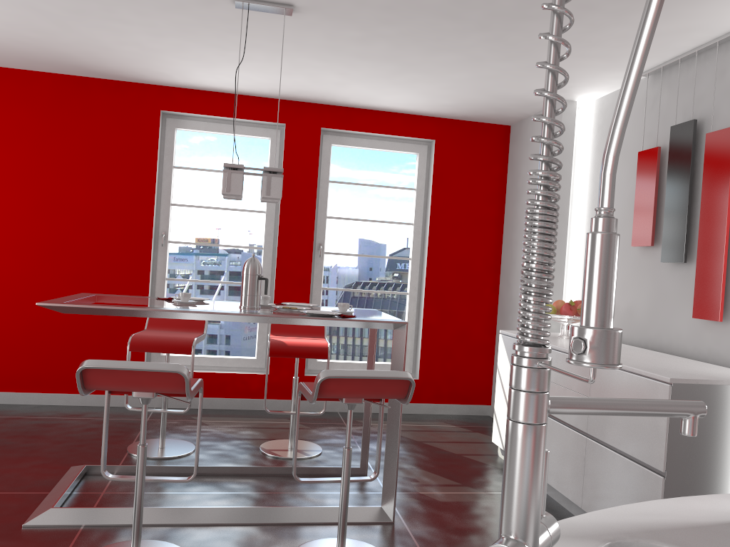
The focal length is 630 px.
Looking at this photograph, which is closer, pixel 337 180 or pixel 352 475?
pixel 352 475

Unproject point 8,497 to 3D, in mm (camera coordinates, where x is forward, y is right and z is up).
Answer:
(3122, -1762, -1107)

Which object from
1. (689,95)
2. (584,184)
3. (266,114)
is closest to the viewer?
(689,95)

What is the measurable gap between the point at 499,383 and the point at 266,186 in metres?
2.19

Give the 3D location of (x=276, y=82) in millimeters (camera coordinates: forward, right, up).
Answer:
(4789, -672, 1445)

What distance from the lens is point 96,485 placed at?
3.36m

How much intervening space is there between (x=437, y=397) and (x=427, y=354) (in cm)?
39

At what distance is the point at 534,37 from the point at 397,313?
108 inches

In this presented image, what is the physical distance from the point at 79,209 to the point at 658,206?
13.8ft

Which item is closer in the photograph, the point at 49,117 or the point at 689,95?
the point at 689,95

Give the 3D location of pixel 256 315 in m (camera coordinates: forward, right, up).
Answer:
(2.97, -0.51, -0.20)

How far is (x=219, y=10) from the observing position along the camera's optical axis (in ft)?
11.3

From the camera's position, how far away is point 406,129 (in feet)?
17.9

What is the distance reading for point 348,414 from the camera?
2669mm

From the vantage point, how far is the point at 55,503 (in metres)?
2.96

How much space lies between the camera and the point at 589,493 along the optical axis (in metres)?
3.17

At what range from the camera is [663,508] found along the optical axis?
1.08 metres

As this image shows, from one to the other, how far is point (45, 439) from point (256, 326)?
1840 millimetres

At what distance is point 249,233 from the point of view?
5.36 m

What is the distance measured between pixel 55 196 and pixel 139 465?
3.19m

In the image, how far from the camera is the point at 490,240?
18.5 ft

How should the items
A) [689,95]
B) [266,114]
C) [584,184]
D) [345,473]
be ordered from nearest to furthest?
1. [345,473]
2. [689,95]
3. [584,184]
4. [266,114]

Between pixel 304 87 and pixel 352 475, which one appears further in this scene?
pixel 304 87
